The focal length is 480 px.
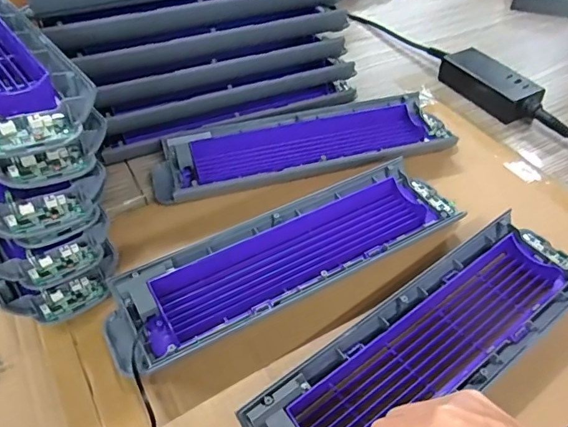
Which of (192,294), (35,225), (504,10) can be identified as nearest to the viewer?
(35,225)

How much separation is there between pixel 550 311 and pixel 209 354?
24.6cm

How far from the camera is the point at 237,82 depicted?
49.9cm

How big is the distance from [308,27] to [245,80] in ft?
0.268

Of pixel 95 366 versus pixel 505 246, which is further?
pixel 505 246

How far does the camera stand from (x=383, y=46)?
0.690m

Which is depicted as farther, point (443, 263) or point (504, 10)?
point (504, 10)

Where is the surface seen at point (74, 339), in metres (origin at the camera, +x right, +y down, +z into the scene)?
(-0.150, 0.091, 0.347)

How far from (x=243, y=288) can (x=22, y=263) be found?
0.155 meters

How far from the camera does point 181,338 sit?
33.0 centimetres

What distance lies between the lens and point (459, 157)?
48.8cm

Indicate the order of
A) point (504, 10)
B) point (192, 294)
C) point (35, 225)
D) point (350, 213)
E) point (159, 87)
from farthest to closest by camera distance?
point (504, 10), point (159, 87), point (350, 213), point (192, 294), point (35, 225)

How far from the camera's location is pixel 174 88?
47.3 cm

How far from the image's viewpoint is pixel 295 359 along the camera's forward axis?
0.330 m

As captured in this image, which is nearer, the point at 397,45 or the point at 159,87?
the point at 159,87

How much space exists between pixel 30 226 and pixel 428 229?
28.2 centimetres

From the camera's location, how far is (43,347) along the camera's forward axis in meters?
0.344

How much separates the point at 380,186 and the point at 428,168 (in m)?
0.089

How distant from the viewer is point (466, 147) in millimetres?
498

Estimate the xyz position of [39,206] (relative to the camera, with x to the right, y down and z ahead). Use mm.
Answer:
(-156, -4, 318)

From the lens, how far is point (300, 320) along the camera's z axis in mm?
350

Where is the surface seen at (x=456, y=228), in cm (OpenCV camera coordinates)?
(15.1, 1.4, 41.4)

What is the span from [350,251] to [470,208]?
5.13 inches
